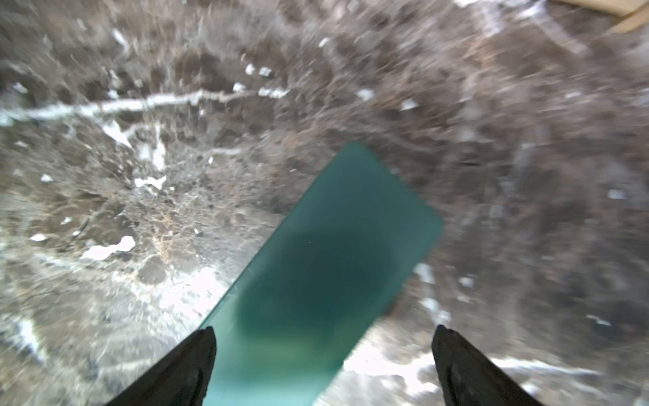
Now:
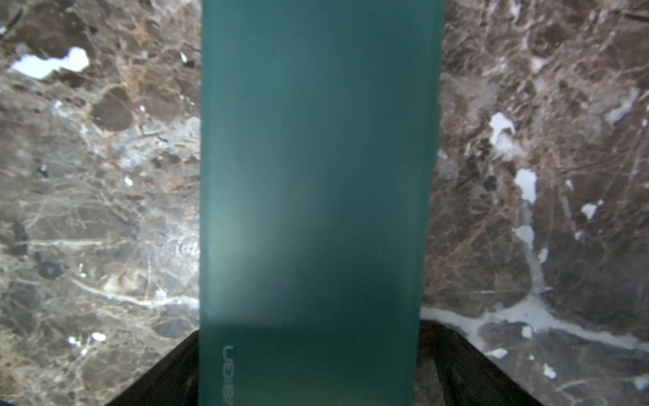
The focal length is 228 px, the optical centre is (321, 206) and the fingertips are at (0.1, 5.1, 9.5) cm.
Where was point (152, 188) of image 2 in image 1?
[182, 317]
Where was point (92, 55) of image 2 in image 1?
[137, 239]
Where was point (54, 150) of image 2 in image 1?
[114, 303]
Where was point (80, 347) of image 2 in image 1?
out of view
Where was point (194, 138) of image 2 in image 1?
[207, 280]
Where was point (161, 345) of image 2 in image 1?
out of view
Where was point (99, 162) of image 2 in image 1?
[145, 306]
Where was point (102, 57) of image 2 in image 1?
[143, 239]
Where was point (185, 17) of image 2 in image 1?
[194, 206]
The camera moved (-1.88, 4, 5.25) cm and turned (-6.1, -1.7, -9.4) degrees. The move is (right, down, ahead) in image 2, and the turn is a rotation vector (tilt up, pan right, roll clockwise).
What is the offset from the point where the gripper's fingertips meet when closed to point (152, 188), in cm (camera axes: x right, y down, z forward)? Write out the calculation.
Match in image 1: (182, 317)
Lens distortion: small, but non-square pixels can throw off triangulation
Depth ≈ 9.1 cm
Right of the camera = (x - centre x) * depth / focal length = (152 - 321) * 9.1 / 228 = -6.7 cm
Down from the camera = (y - centre y) * depth / focal length = (188 - 206) * 9.1 / 228 = -0.7 cm
From the fingertips = (right, down, depth) - fingertips = (-6.7, -0.7, 9.1) - (0.1, 5.1, 9.5) = (-6.8, -5.8, -0.4) cm
If I closed now, would that point be between the fingertips? no
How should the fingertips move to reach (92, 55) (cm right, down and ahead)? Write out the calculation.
Match in image 1: (137, 239)
Lens distortion: small, but non-square pixels can throw off triangulation
Depth ≈ 8.7 cm
Right of the camera ≈ -8.8 cm
Down from the camera ≈ -5.4 cm
From the fingertips = (right, down, depth) - fingertips = (-8.8, -5.4, 8.7) - (0.1, 5.1, 9.5) = (-8.9, -10.5, -0.8) cm
If I closed now, would that point be between the fingertips? no
